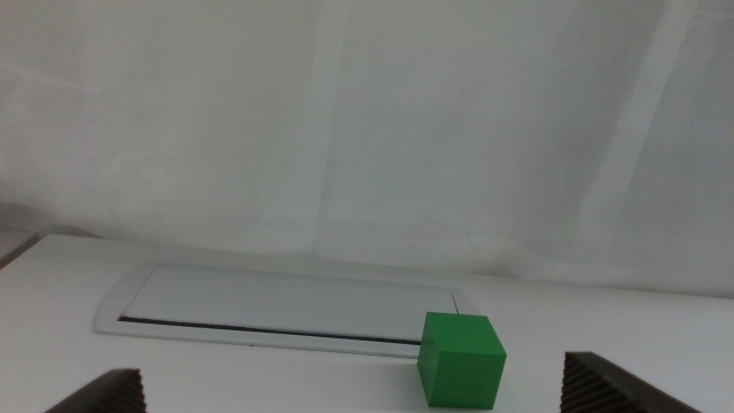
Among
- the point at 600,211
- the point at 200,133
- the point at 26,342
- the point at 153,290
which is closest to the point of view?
the point at 26,342

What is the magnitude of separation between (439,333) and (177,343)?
0.662ft

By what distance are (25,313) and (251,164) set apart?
0.232 meters

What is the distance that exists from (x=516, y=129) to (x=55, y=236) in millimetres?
492

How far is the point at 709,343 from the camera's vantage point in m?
0.506

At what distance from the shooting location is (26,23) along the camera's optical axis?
1.536ft

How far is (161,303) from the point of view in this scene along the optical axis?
0.449 meters

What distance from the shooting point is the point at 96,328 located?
1.336 feet

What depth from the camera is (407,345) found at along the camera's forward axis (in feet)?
1.441

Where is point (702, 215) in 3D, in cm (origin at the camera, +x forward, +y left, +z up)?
(59.7, -38.5, -0.9)

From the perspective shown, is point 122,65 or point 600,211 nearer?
point 122,65

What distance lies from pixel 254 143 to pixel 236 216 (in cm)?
8.5

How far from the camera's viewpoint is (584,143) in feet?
1.783

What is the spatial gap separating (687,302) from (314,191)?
0.432 metres

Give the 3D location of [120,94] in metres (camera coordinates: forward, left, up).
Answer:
(0.498, 0.234, 0.107)

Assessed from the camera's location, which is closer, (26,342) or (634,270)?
(26,342)

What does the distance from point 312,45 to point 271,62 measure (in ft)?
0.138

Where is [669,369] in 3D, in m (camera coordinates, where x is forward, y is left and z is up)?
(0.462, -0.268, -0.144)

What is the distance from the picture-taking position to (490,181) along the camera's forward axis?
55.4 cm

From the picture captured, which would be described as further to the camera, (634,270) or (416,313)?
(634,270)

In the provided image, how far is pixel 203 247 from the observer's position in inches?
22.52

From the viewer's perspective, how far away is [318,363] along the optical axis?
0.407 m

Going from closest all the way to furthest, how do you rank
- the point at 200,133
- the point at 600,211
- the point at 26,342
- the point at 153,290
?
1. the point at 26,342
2. the point at 153,290
3. the point at 200,133
4. the point at 600,211
